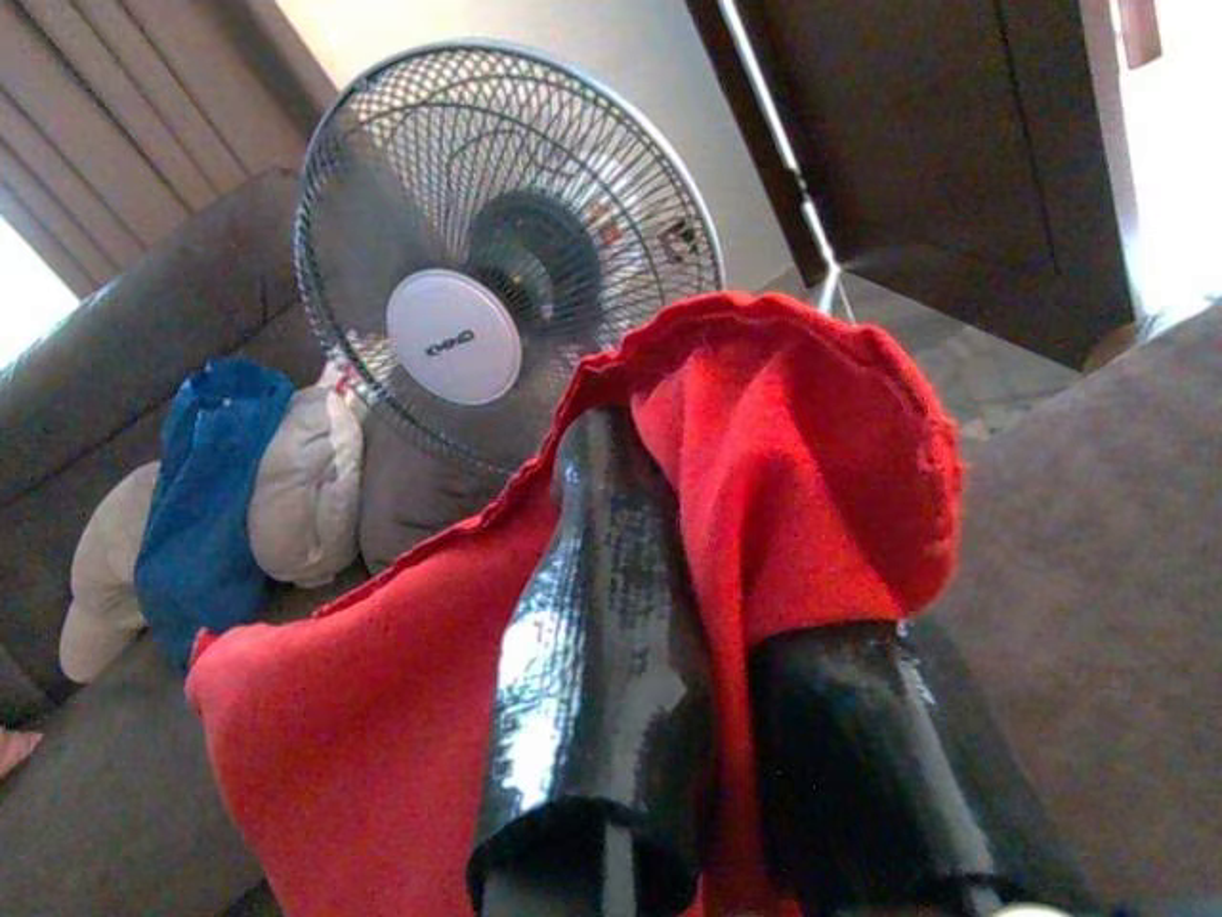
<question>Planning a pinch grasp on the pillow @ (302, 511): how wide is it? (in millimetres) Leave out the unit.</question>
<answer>134</answer>
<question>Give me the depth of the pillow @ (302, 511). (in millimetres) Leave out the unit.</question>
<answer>1000</answer>
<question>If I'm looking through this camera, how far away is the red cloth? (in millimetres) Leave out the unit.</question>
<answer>64</answer>
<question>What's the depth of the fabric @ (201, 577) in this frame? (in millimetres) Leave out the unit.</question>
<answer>986</answer>
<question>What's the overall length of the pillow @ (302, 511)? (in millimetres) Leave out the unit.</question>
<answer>275</answer>
